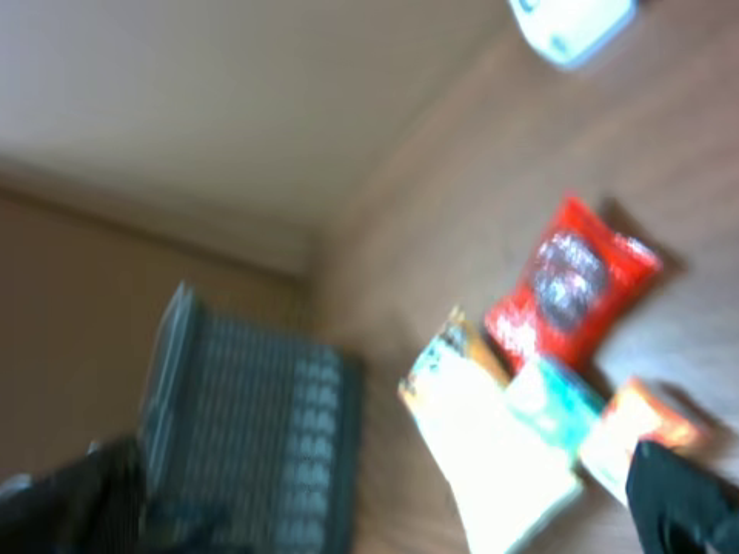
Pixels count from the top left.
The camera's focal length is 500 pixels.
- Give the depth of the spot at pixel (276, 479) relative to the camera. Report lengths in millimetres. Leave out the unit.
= 662
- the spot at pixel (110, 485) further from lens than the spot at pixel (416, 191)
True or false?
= False
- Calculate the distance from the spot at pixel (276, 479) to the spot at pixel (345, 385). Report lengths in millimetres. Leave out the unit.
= 162
